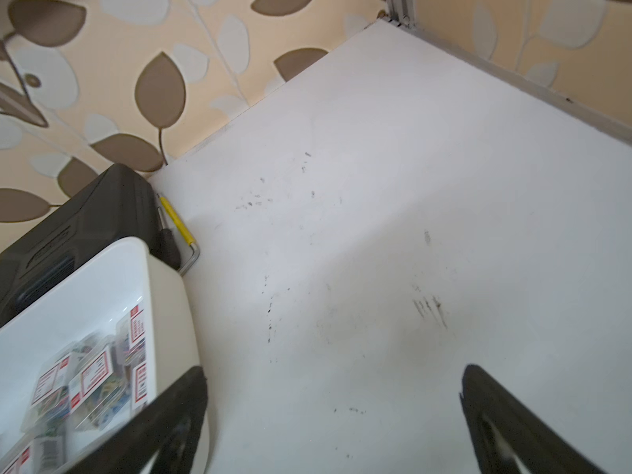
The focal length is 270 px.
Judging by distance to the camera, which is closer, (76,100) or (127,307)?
(127,307)

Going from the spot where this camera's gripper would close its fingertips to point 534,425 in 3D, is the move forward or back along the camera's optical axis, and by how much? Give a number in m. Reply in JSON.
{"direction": "back", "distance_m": 0.029}

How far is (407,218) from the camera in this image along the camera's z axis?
0.25 meters

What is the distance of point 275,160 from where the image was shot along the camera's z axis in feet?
1.25

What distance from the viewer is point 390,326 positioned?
213 millimetres

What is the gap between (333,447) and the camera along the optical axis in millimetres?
191

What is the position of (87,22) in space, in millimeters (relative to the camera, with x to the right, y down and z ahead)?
(-307, -270, 372)

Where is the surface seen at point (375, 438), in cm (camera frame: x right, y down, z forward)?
(4.2, 12.9, 18.3)

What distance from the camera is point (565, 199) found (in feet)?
0.66

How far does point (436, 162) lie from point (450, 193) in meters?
0.04

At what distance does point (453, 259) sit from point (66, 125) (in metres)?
0.59

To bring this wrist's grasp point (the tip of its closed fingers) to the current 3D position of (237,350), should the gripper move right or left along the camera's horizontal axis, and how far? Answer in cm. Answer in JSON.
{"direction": "left", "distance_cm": 8.1}

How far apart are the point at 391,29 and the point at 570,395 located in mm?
496

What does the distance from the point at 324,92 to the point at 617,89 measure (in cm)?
34.3

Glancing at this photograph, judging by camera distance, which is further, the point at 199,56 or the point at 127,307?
the point at 199,56

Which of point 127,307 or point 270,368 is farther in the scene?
point 127,307

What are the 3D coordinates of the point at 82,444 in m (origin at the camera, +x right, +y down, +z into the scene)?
(-0.229, 0.190, 0.280)

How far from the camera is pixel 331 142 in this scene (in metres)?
0.35

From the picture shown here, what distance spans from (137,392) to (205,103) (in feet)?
1.39

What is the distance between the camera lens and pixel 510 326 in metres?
0.18

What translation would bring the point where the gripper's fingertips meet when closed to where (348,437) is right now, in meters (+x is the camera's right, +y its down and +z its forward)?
(0.017, 0.083, 0.094)

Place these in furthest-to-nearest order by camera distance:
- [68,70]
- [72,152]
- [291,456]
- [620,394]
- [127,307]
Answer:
[72,152], [68,70], [127,307], [291,456], [620,394]

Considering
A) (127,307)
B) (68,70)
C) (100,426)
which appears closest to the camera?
(100,426)

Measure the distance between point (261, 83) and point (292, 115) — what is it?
125 millimetres

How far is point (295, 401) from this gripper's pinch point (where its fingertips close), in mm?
143

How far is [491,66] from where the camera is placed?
1.181 ft

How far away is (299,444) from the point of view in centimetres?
20.1
